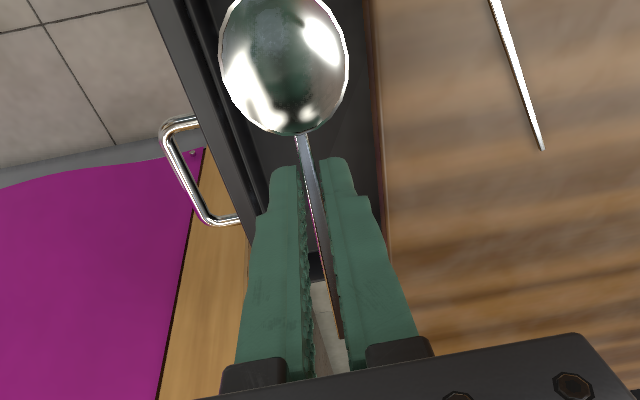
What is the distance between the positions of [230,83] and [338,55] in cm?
3.7

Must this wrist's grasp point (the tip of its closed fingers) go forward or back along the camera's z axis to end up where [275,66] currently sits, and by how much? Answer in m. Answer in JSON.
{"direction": "back", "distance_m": 0.034}

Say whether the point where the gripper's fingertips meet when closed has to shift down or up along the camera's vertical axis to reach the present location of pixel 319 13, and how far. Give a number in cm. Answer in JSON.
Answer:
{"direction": "up", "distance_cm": 4.8}

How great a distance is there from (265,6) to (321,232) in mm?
100

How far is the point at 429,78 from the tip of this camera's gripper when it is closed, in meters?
0.068

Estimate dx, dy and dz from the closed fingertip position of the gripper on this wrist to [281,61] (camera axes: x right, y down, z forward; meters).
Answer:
(-0.009, -0.038, -0.034)

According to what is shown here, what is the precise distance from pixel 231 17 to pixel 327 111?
0.145 feet

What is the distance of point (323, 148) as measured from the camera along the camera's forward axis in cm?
29.8

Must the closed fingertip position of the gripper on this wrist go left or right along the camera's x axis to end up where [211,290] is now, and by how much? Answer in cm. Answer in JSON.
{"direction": "left", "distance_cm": 15.7}

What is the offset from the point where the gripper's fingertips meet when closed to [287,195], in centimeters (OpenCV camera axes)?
(-0.8, 0.7, -2.8)

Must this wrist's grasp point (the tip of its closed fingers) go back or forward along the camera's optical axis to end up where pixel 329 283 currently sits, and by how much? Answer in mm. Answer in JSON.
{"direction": "forward", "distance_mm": 44}

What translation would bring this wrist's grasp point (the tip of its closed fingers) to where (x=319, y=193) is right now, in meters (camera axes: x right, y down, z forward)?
(0.004, 0.006, 0.001)

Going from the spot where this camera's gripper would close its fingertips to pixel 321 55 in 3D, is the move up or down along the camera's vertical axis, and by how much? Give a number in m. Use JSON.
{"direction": "up", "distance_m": 0.040}

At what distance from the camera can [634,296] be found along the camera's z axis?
31.5cm

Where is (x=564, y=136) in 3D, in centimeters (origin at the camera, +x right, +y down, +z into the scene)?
(12.4, -3.2, 20.1)

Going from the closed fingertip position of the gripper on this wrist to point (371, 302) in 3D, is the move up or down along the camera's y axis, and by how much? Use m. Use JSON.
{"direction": "down", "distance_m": 0.031}

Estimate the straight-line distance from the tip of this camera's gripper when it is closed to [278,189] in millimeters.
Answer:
26

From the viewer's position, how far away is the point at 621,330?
35.2cm

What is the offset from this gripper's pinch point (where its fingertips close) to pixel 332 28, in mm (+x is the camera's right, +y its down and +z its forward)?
(8, -45, -44)

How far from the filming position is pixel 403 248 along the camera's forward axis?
0.806ft
